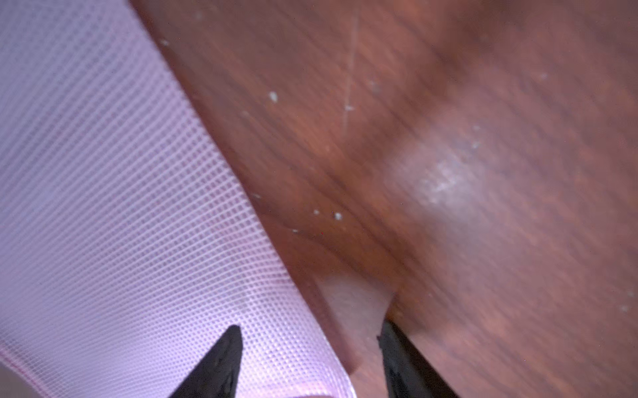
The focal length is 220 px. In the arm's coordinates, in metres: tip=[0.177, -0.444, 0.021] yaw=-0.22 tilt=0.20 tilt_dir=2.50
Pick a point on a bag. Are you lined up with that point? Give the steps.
Bag: pixel (120, 206)
Spot straight below the gripper: (317, 319)
Gap right in the image: about -0.080 m
Gap up in the image: about 0.048 m
Image right, in the arm's axes = (cos(yaw), sin(yaw)) = (cos(-0.22), sin(-0.22)) = (0.976, -0.218)
Image up, in the arm's axes = (-sin(yaw), cos(yaw)) = (0.218, 0.976)
Move = gap right * image right + gap up * image up = -0.080 * (0.976, -0.218) + 0.048 * (0.218, 0.976) = (-0.068, 0.064) m
Goal = tip + move = (0.177, -0.444) + (-0.068, 0.064) = (0.109, -0.380) m
Distance to move = sqrt((-0.068)^2 + 0.064^2) = 0.093 m
Lined up (within 0.02 m)? 0.093 >= 0.02, so no
